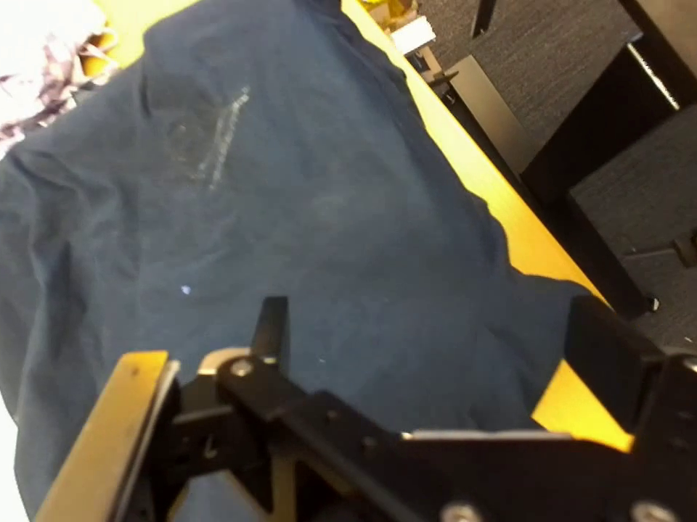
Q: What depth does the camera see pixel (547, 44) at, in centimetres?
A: roughly 117.6 cm
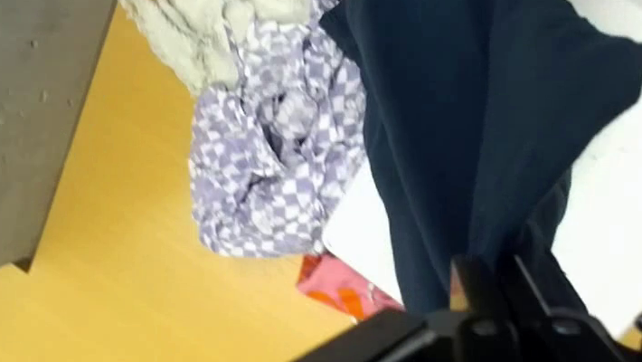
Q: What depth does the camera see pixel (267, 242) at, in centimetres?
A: roughly 72.0 cm
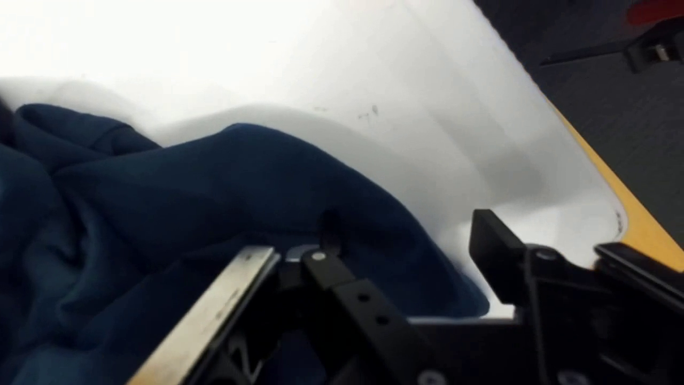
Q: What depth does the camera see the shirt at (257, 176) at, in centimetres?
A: roughly 16.3 cm
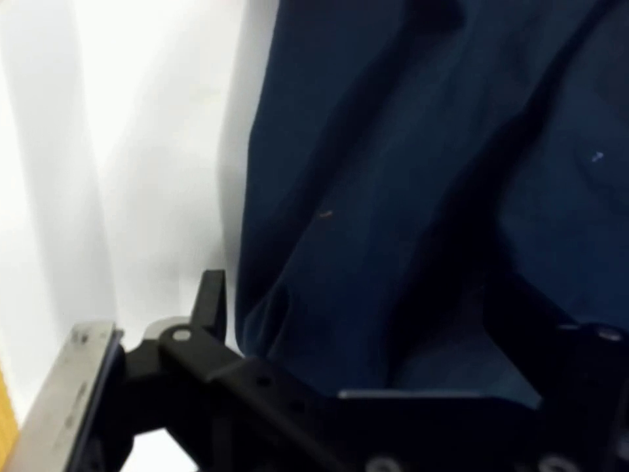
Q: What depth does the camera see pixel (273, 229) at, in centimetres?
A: roughly 16.1 cm
